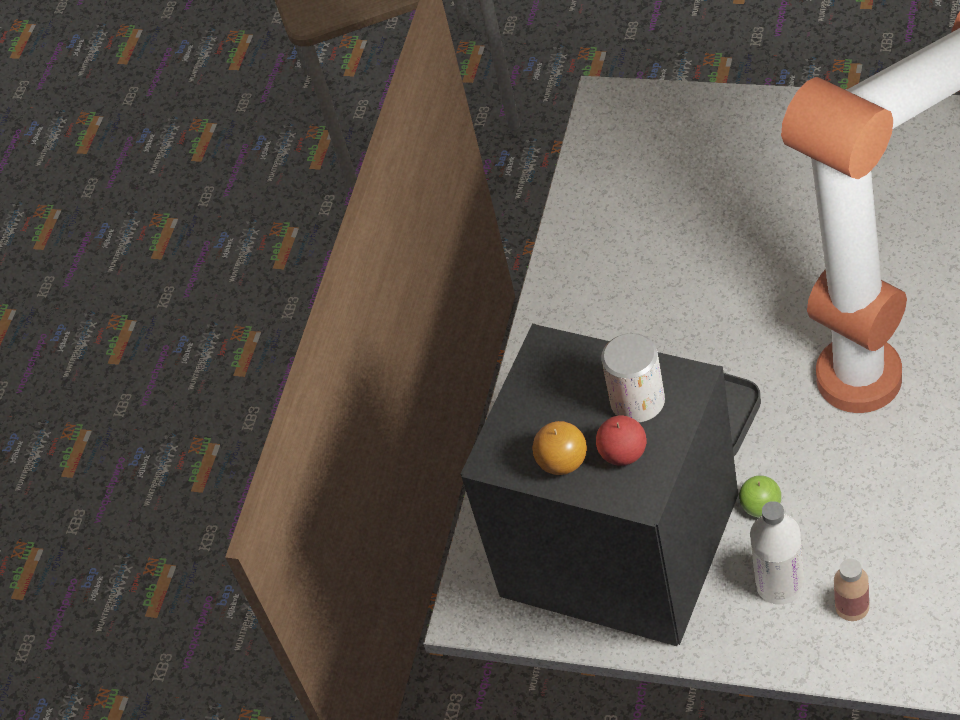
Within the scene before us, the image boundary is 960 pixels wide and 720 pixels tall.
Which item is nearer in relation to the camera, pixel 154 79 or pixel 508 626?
pixel 508 626

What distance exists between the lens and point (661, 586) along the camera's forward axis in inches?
108.39

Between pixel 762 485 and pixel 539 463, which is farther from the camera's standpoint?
pixel 762 485

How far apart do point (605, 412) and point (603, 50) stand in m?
1.98

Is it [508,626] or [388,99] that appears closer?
[508,626]

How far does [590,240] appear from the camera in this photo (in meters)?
3.36

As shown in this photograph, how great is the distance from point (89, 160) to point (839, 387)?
2.19 metres

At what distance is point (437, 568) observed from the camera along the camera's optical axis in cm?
381.4

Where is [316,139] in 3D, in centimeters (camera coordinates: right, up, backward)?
(-36.8, 49.6, -455.5)

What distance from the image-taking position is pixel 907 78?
8.797ft

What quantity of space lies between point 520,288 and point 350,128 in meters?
0.64

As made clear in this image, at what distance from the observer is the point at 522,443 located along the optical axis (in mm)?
2740

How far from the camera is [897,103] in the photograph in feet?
8.70

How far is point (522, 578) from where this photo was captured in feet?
9.52

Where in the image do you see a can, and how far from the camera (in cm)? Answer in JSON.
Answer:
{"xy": [633, 377], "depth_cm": 264.3}

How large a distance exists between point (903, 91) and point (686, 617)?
2.614ft

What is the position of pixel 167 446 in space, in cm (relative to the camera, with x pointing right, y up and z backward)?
(-63.4, -17.5, -410.7)

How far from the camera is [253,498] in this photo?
114.47 inches
